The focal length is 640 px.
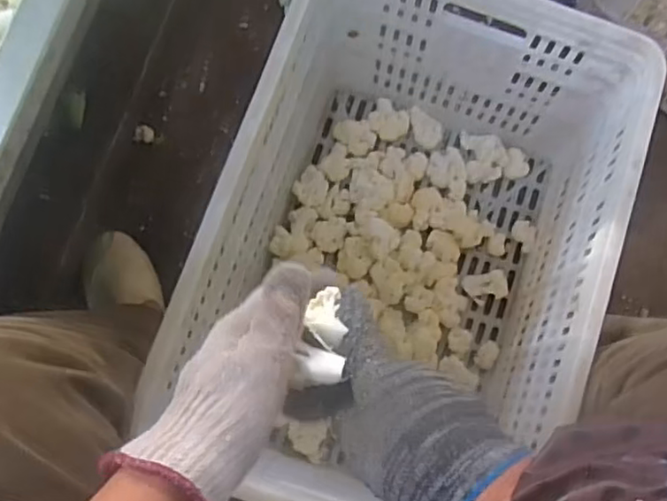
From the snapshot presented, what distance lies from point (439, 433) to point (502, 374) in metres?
0.460

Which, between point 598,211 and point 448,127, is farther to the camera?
point 448,127

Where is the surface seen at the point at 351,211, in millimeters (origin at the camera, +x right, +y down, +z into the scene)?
(24, -48, 816)

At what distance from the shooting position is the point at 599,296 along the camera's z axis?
0.546m

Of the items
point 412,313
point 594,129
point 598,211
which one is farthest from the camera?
point 412,313

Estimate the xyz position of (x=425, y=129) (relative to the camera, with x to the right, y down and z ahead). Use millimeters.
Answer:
(120, -154, 831)

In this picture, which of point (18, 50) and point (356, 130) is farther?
point (356, 130)

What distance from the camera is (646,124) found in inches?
22.68

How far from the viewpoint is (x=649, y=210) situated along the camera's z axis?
2.806ft

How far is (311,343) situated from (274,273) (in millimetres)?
48

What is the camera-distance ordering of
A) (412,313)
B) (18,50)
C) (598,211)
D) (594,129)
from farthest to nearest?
(412,313) → (594,129) → (598,211) → (18,50)

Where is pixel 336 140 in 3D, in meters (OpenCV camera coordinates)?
(0.006, -0.138, 0.829)

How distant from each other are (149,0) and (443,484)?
757 millimetres

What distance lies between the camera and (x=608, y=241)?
1.835 feet

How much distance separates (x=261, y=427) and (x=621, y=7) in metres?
0.670

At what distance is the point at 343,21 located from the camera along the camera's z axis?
72.9 cm

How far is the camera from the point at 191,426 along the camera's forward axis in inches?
13.26

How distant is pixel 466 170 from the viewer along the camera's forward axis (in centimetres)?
81.3

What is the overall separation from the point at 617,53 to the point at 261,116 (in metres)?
0.342

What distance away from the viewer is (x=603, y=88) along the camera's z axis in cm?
66.3

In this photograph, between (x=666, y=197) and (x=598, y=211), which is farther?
(x=666, y=197)

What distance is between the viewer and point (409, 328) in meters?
0.767

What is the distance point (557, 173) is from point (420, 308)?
0.256 meters
